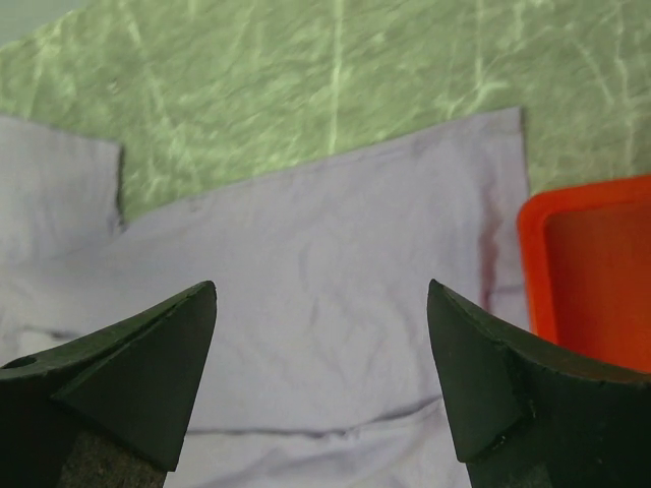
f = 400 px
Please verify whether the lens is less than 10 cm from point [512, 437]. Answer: yep
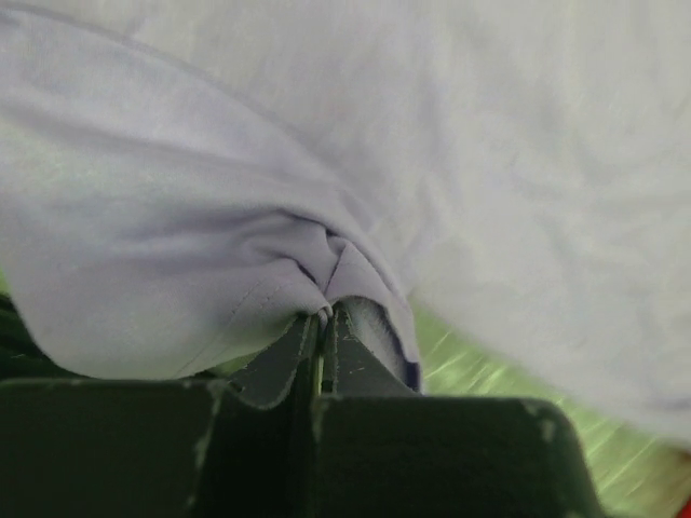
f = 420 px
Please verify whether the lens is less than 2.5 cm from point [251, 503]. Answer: nope
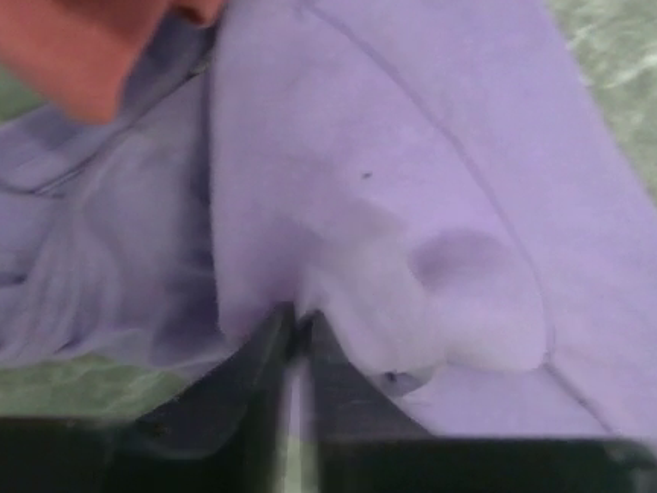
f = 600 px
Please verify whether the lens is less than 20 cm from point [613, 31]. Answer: nope
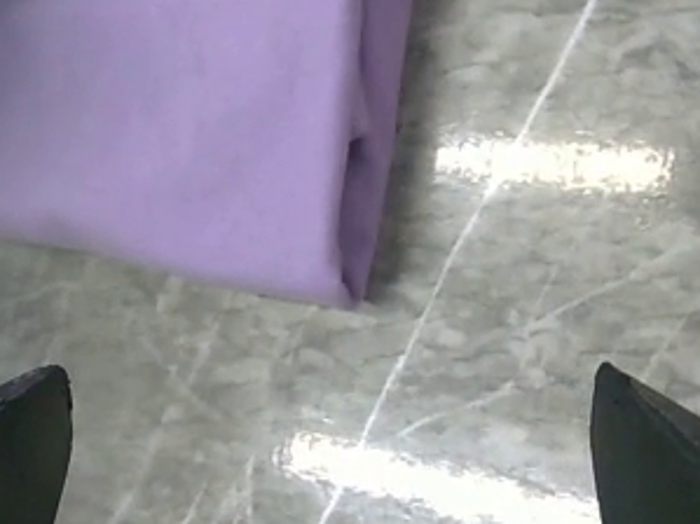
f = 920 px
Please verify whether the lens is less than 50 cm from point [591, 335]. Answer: yep
